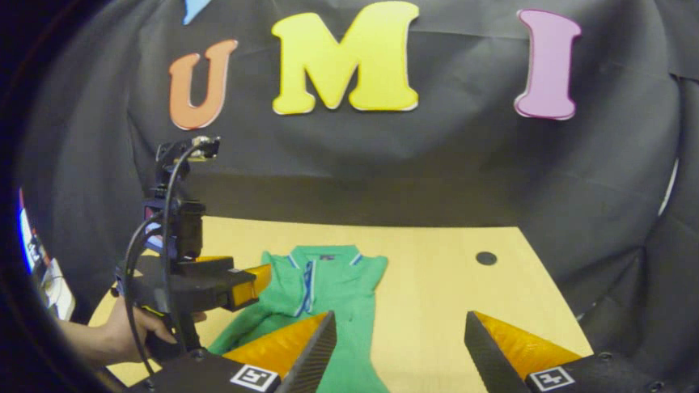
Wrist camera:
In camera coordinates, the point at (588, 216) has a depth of 18.0 inches.
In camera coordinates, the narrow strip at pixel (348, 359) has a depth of 12.6 inches.
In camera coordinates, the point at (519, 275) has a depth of 17.6 inches.
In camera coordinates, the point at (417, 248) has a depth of 23.6 inches.
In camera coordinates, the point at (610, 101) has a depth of 13.0 inches.
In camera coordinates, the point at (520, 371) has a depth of 2.3 inches.
